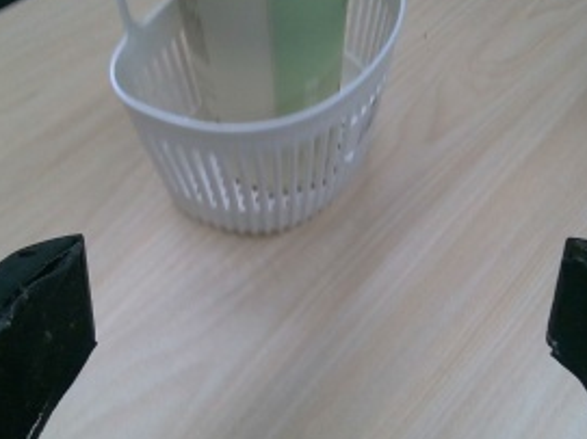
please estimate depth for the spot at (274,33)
20.6 centimetres
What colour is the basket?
White or light grey
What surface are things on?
They are on a light wood-grain surface.
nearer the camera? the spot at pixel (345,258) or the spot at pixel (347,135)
the spot at pixel (347,135)
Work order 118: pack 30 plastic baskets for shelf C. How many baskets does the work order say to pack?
The work order says to pack 30 baskets.
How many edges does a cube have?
A cube has 12 edges.
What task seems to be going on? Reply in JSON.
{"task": "moving an item into or out of a basket"}
